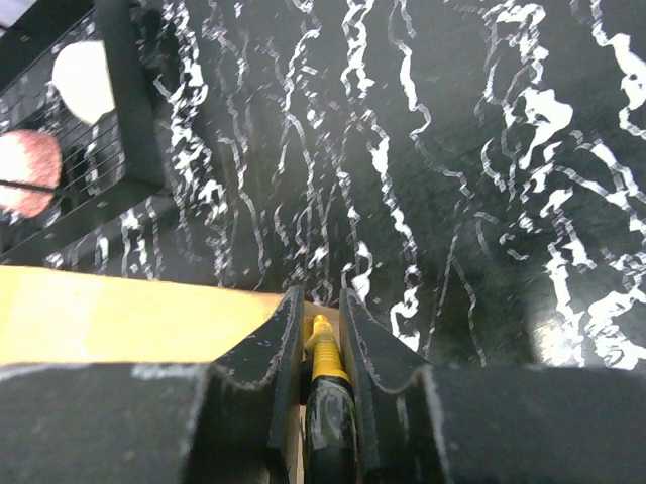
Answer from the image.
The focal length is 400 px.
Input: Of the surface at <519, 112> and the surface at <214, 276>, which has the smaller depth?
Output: surface at <519, 112>
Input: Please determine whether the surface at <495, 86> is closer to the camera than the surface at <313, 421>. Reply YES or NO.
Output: NO.
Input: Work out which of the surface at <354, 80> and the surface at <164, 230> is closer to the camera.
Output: surface at <354, 80>
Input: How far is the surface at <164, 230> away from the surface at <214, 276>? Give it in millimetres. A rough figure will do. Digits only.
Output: 93
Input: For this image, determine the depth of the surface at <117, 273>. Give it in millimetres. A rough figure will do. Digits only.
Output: 478
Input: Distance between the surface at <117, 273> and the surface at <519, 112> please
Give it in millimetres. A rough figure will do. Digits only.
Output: 459
